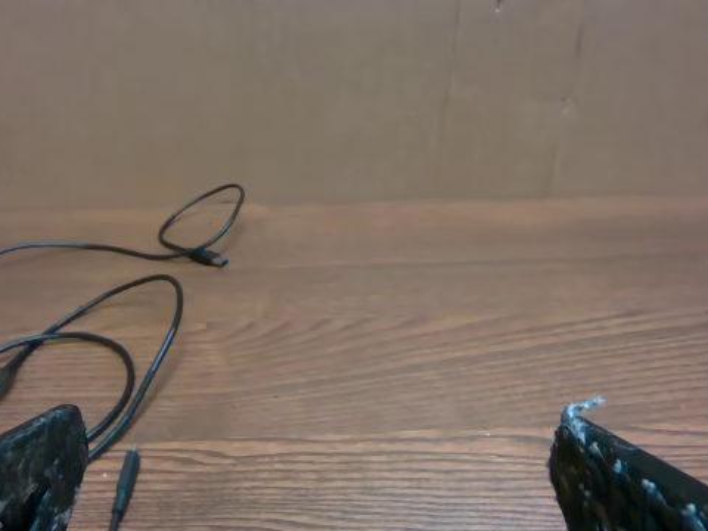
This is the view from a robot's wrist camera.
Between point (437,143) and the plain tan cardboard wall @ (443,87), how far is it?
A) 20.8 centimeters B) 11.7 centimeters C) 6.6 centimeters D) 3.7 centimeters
C
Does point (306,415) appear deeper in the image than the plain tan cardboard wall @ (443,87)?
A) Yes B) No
B
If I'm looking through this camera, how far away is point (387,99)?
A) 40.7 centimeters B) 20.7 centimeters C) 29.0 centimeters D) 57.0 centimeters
D
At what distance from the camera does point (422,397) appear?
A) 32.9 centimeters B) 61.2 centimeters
A
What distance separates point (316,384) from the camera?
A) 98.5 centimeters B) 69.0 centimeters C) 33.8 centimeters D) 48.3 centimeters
C
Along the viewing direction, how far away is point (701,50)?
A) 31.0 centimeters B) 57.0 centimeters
B
